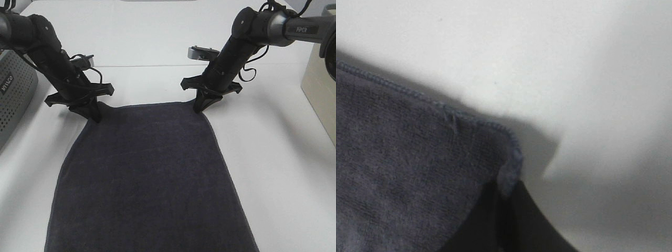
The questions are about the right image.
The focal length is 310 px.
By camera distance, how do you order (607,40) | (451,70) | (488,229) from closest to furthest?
(488,229)
(607,40)
(451,70)

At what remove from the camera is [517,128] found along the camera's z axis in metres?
0.13

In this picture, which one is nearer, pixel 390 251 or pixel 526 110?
pixel 526 110

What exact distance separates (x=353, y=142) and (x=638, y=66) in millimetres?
129

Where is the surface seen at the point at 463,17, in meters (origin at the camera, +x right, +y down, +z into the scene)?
(-0.017, -0.044, 0.127)

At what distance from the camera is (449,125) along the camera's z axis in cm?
13.3

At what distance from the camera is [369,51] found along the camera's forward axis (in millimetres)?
144

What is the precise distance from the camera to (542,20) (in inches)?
4.62

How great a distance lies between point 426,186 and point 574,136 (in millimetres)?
69

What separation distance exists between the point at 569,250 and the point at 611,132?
0.183 feet

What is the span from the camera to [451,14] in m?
0.13

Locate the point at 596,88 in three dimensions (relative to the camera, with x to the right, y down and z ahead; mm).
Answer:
(34, -14, 115)

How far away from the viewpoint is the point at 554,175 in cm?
12.6

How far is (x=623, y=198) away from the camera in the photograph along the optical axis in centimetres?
11.9

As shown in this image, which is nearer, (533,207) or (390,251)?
(533,207)

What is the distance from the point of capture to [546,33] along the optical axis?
118mm

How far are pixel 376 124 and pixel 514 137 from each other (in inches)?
2.59

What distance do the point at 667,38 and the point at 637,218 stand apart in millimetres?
65

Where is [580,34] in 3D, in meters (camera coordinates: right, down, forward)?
(0.028, -0.033, 0.114)

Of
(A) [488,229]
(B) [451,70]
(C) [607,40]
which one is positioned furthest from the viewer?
(B) [451,70]

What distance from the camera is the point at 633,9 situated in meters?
0.11

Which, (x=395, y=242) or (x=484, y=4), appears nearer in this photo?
(x=484, y=4)

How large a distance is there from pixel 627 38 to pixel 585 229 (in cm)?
7.5
